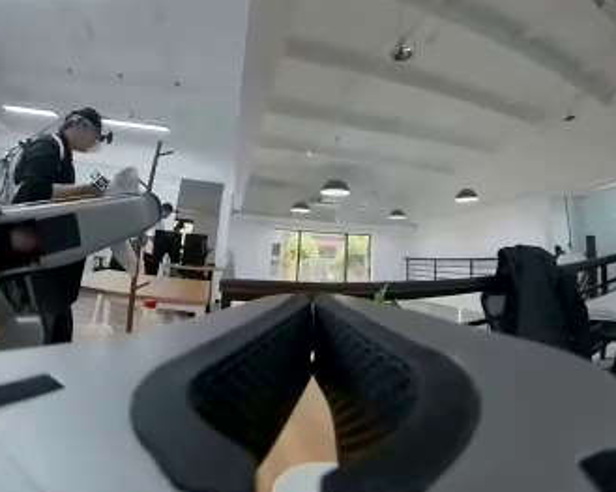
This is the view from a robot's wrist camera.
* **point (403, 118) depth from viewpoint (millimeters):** 4795
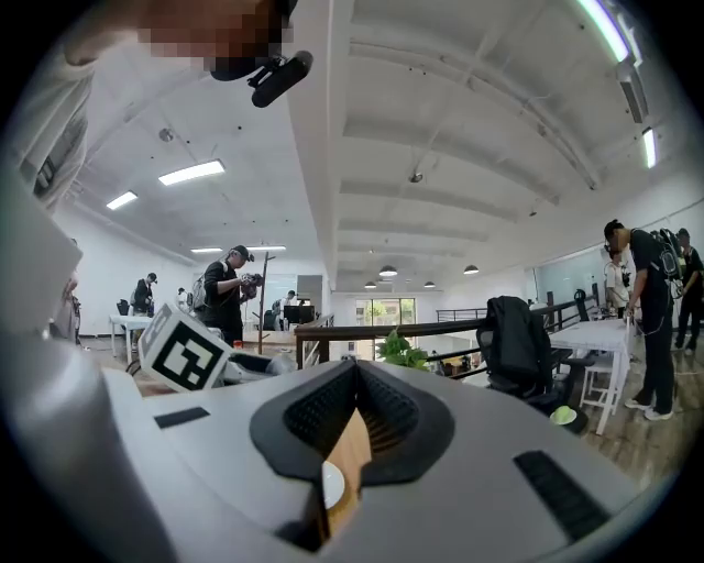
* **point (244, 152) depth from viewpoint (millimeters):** 2108
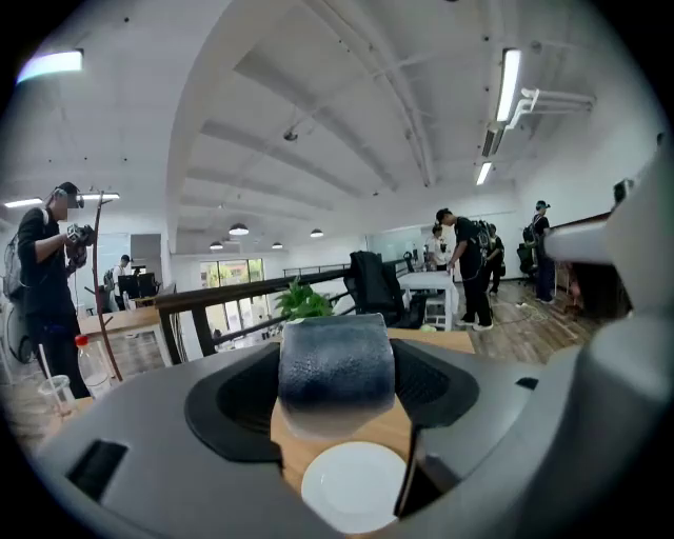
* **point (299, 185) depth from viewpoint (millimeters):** 4675
